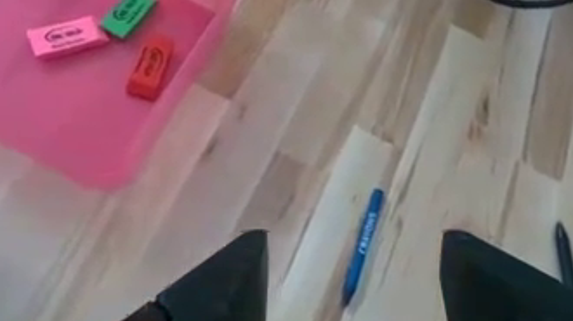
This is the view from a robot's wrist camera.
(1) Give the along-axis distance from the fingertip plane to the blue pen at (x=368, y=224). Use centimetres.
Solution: 26 cm
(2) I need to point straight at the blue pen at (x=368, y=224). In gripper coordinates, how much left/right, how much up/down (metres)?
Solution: 0.03 m right, 0.12 m down
